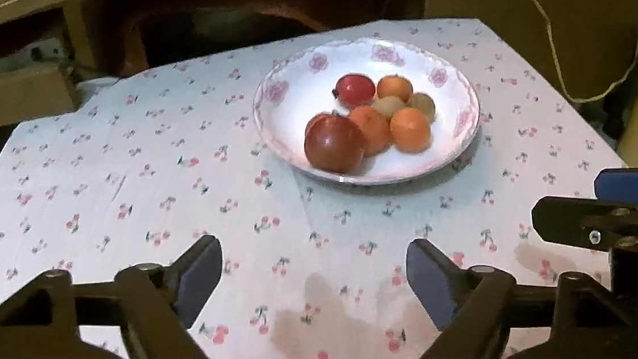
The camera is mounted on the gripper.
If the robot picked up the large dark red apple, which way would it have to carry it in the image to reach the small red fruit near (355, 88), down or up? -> up
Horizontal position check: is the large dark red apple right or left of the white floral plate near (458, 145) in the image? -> left
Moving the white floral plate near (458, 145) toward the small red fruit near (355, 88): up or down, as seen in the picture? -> up
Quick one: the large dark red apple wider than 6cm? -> no
